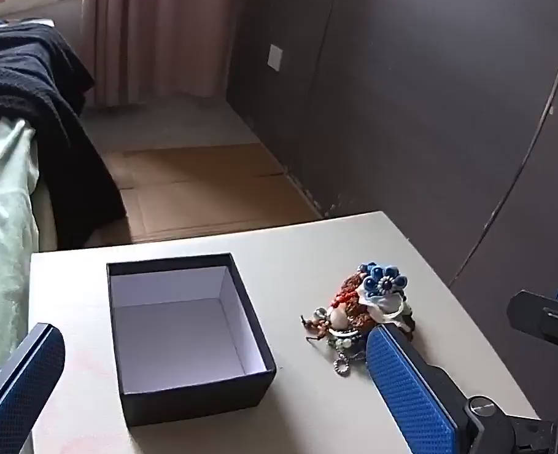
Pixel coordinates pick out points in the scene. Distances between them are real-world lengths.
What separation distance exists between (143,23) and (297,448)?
1.542 meters

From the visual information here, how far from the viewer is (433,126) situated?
2.586ft

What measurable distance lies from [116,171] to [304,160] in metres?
0.641

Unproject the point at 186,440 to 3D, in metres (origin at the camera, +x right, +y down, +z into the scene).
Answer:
(-0.059, 0.153, 0.233)

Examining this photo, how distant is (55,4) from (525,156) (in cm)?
165.4

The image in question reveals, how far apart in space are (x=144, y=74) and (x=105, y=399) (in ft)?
4.980

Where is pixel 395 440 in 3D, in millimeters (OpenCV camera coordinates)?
(102, 173, 267)

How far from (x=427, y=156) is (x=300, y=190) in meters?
0.569

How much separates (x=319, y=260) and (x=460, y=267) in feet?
1.692

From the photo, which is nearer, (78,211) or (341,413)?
(341,413)

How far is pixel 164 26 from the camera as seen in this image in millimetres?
1342

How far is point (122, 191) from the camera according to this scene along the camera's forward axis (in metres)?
1.105

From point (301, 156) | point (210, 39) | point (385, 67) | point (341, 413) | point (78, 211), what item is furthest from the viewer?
point (210, 39)

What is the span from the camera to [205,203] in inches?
45.18

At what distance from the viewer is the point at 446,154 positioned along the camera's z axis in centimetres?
77.1

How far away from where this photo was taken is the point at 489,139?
2.188 ft

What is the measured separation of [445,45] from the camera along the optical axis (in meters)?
0.707

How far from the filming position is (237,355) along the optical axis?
299mm

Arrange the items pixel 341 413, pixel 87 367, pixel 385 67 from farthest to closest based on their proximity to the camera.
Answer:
pixel 385 67, pixel 341 413, pixel 87 367

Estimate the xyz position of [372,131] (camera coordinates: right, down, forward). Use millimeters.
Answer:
(256, -249, 968)

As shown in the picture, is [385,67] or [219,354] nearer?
[219,354]

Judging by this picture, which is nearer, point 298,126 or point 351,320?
point 351,320

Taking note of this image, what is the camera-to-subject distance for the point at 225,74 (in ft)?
5.535
